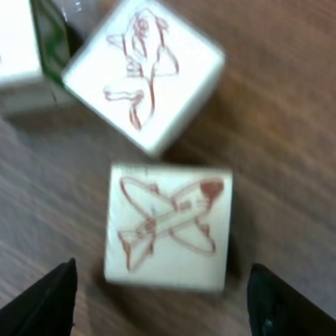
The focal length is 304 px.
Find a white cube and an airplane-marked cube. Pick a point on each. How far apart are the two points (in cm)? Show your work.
White cube: pixel (142, 69), depth ≈ 7.4 cm
Airplane-marked cube: pixel (167, 224), depth ≈ 7.8 cm
Gap in the image plane ≈ 3.9 cm
Depth gap = 7.8 - 7.4 = 0.4 cm
Straight-line distance = √(gap in the image plane² + depth gap²) = √(3.9² + 0.4²) = 3.9 cm
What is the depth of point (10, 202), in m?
0.108
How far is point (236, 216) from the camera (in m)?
0.104
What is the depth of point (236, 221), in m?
0.104
